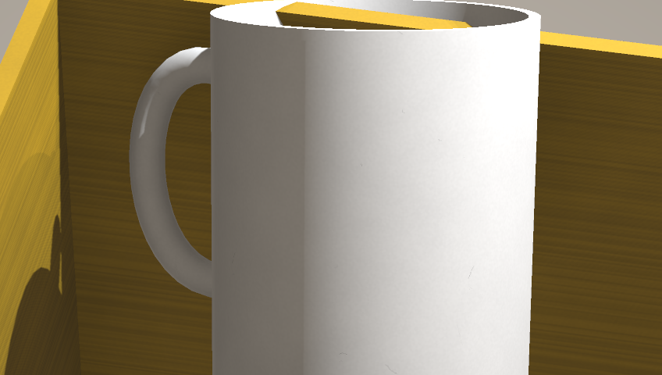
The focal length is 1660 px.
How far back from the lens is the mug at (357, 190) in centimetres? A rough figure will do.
Approximately 39 centimetres
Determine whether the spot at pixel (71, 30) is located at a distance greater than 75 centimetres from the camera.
No
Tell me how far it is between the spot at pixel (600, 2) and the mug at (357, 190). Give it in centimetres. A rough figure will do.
Approximately 201 centimetres
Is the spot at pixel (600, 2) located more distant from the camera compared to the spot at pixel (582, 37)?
Yes
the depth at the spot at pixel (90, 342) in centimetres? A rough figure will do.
Approximately 55 centimetres
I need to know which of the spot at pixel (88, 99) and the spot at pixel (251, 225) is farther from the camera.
The spot at pixel (88, 99)
